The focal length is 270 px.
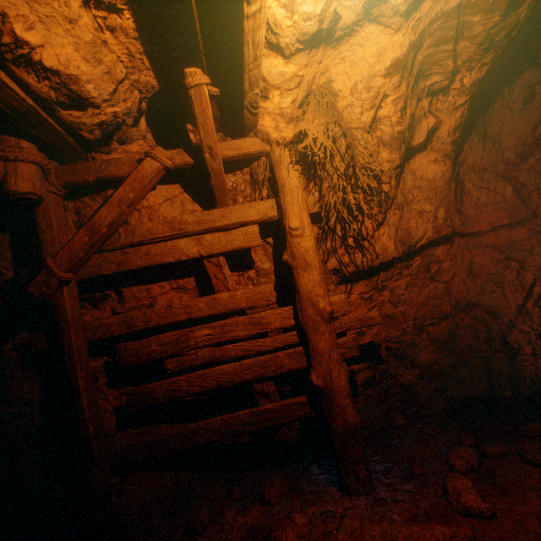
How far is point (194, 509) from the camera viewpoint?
2875 mm

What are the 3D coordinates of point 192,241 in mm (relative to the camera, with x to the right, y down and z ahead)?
(-900, -336, 3115)

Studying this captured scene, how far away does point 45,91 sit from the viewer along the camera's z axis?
2.12 metres

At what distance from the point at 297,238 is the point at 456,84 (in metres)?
2.55

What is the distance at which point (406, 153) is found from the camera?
3.56 m

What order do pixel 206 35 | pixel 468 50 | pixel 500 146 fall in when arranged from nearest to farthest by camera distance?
1. pixel 206 35
2. pixel 468 50
3. pixel 500 146

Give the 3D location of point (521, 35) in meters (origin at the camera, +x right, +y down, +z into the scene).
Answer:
(2.80, -2.61, 3.01)

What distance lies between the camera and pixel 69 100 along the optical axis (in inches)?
90.5

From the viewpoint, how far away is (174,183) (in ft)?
11.4

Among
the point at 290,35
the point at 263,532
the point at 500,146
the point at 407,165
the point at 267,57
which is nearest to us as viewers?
the point at 290,35

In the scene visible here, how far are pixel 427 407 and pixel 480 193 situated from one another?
3.25 meters

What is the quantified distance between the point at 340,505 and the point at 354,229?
3023mm

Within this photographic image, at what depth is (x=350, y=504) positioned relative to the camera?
2635mm

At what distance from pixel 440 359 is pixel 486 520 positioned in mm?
1968

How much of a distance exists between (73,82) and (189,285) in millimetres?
2222

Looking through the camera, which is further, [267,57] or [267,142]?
[267,142]

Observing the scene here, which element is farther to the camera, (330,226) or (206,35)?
(330,226)

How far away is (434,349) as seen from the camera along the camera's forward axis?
3.95 m

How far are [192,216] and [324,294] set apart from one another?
1746 mm

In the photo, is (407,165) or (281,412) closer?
(281,412)

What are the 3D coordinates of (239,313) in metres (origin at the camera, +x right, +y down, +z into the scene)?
(-0.36, 0.50, 3.17)

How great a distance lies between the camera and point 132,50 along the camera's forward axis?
2.30m

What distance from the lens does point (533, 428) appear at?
316 centimetres
